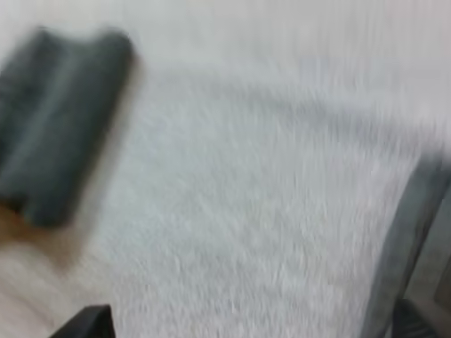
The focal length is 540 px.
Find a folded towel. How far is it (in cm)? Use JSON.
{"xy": [446, 249], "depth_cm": 29.9}
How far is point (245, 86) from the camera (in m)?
0.39
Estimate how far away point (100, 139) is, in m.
0.45
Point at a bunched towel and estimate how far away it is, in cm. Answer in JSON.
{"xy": [46, 124], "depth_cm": 43.1}
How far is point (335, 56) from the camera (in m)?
0.36
